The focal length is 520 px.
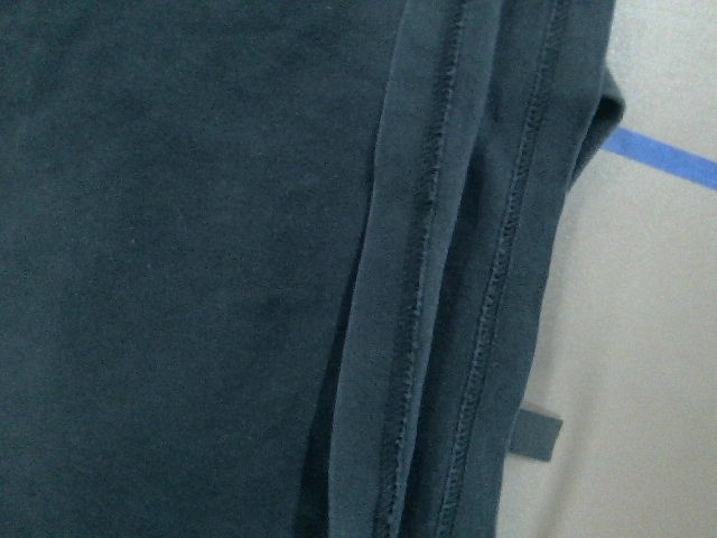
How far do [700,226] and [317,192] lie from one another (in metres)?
0.14

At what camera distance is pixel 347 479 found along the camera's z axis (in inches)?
6.42

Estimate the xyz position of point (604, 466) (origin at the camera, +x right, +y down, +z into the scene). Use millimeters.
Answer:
(87, 71, 185)

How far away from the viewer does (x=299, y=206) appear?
17.1 cm

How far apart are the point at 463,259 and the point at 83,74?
138mm

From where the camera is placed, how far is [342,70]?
0.17 meters

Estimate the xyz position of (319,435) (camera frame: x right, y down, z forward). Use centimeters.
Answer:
(-1.3, 5.5, 16.9)

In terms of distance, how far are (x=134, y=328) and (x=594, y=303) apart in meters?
0.16

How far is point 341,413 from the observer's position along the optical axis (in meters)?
0.17

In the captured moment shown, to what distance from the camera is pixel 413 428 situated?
165mm

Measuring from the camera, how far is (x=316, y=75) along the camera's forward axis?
17.2 centimetres

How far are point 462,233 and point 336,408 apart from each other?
0.07m

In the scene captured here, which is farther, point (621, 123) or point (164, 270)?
point (621, 123)

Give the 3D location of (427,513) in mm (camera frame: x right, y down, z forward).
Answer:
(21, 78, 164)

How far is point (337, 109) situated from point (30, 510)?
0.527 ft

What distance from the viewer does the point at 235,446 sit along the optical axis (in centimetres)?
16.6

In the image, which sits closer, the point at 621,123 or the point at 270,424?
the point at 270,424

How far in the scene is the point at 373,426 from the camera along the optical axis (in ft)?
0.54

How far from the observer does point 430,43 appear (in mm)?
171

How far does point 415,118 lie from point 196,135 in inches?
2.83
